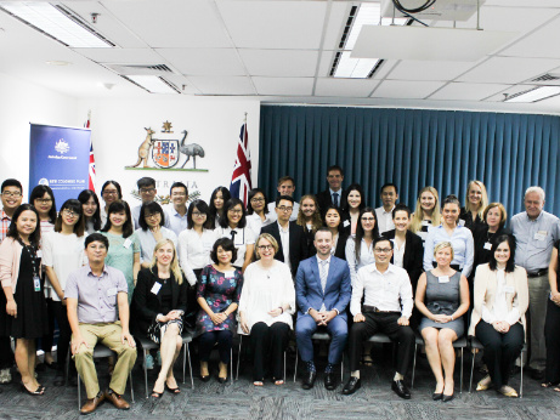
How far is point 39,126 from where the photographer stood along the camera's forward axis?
518cm

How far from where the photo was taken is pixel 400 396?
13.8ft

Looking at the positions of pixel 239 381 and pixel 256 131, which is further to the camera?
pixel 256 131

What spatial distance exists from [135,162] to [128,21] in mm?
3541

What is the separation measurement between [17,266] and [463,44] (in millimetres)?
3478

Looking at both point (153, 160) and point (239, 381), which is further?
point (153, 160)

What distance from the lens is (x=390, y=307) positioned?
4.47m

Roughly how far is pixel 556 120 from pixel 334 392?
5011mm

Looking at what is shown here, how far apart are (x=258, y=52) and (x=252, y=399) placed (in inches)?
107

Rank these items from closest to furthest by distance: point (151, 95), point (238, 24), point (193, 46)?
point (238, 24), point (193, 46), point (151, 95)

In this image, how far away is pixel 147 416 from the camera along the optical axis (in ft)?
12.1

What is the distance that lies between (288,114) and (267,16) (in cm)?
379

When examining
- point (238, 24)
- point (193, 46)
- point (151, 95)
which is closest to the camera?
point (238, 24)

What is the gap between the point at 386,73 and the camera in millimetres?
4721

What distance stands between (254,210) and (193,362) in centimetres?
159

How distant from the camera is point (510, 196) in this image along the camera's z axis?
700 cm

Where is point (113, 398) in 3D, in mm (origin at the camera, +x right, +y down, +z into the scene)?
(-1249, 1417, 3841)

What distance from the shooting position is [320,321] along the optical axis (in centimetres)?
442

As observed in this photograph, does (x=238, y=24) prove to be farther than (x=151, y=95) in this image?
No

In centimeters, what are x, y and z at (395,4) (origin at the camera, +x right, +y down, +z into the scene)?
(50, -89, 224)

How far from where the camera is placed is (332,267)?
4.58m

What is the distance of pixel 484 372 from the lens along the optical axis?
4826 millimetres

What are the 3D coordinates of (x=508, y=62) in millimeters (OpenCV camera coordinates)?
(1794, -1160, 4105)
